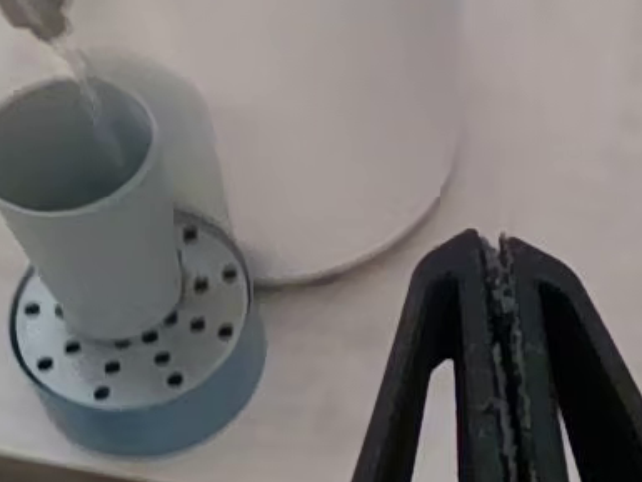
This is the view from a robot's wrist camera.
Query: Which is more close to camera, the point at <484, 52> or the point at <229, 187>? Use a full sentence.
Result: Of the point at <484, 52> and the point at <229, 187>, the one in front from the camera's view is the point at <229, 187>.
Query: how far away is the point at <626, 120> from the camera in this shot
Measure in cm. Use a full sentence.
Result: The depth of the point at <626, 120> is 63.9 centimetres.
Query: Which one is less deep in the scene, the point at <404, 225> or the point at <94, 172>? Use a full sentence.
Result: Between the point at <404, 225> and the point at <94, 172>, the lens is nearest to the point at <94, 172>.
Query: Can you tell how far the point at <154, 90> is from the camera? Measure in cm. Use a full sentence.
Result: Looking through the camera, the point at <154, 90> is about 48.3 centimetres away.
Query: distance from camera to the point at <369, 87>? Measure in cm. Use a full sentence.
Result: Measured from the camera, the point at <369, 87> is 49.5 centimetres away.
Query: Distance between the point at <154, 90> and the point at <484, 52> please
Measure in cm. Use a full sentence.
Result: The point at <154, 90> and the point at <484, 52> are 27.6 centimetres apart.
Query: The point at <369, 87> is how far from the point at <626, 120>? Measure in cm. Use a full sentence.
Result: The vector from the point at <626, 120> to the point at <369, 87> has a length of 21.6 centimetres.
